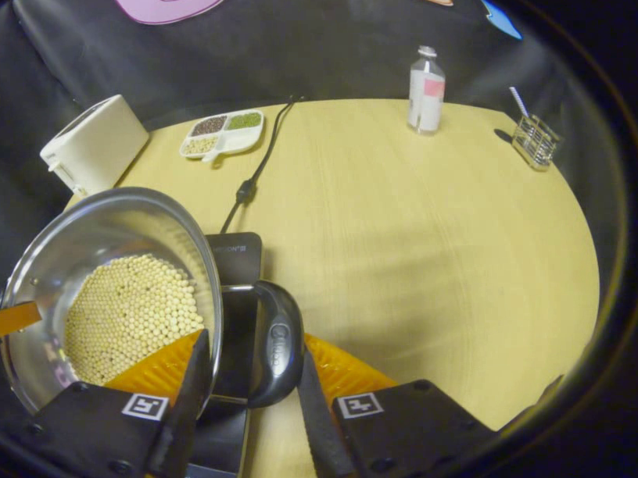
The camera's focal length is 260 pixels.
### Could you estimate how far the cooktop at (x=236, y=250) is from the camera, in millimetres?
about 229 mm

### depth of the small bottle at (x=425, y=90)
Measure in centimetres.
about 32.7 cm

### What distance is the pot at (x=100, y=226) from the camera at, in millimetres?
about 186 mm

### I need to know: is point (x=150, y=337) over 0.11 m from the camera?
yes

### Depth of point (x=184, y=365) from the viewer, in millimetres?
about 93 mm

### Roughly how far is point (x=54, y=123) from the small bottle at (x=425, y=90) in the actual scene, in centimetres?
about 83.9 cm

